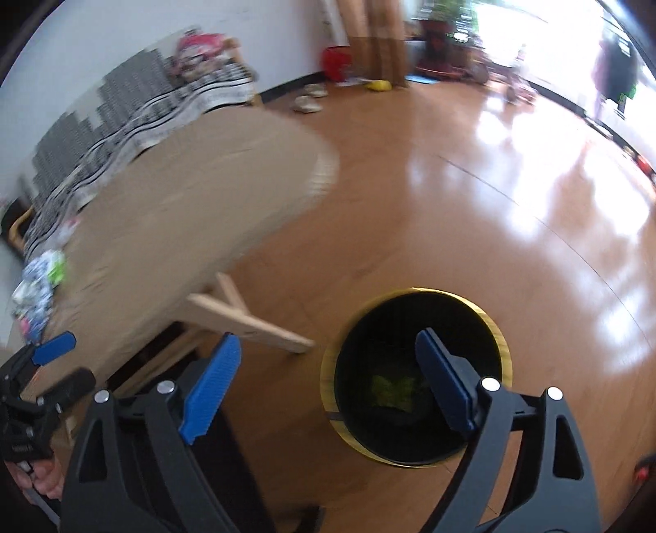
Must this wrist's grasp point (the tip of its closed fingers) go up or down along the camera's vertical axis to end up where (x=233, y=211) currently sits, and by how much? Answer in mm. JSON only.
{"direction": "up", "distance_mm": 87}

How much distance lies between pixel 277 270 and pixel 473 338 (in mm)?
552

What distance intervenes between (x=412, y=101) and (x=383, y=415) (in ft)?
5.38

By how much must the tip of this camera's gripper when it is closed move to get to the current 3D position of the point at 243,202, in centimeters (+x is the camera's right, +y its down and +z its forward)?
(-7.9, -9.6, 8.3)

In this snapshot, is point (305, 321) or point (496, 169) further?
point (496, 169)

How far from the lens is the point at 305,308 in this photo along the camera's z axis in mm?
643

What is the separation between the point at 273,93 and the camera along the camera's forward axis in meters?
1.69

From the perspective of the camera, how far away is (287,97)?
1.67 meters

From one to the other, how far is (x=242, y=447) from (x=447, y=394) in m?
0.59

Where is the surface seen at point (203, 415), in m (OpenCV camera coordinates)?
(-0.042, 0.049, 0.066)

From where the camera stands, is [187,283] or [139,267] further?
[139,267]

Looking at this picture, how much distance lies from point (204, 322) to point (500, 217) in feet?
2.86

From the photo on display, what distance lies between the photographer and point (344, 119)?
47.79 inches

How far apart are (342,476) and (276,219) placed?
528mm

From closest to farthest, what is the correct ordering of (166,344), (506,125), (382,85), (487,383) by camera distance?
(487,383), (166,344), (506,125), (382,85)

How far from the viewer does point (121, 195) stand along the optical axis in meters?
0.33

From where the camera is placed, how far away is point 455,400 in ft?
0.22

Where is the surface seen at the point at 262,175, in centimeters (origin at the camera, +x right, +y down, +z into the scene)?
(-6.7, -9.3, 23.2)

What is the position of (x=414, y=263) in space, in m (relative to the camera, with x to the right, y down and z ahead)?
(0.230, -0.014, 0.659)

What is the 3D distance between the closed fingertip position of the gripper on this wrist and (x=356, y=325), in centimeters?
20.5

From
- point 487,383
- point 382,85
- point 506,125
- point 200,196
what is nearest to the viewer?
point 487,383

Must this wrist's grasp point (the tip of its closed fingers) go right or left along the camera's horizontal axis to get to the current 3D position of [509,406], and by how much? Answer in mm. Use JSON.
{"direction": "right", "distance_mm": 54}

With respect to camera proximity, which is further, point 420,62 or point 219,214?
point 420,62

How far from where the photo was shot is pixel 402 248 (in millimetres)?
693

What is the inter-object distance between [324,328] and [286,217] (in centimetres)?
44.1

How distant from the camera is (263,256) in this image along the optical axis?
764 millimetres

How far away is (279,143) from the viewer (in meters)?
0.27
